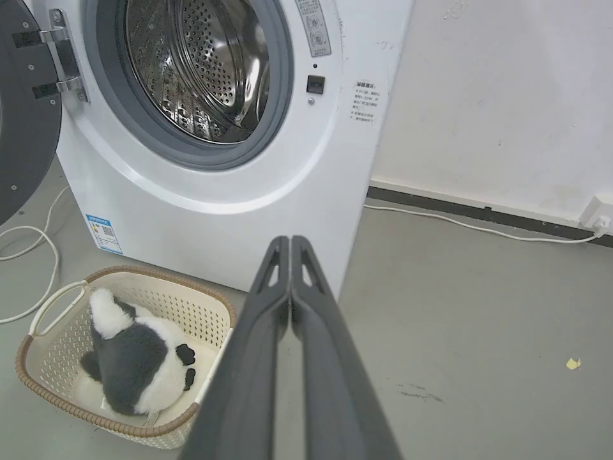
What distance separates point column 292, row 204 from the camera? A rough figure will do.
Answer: 20 inches
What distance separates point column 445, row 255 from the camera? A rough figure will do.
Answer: 36 inches
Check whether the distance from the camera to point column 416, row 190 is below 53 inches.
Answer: yes
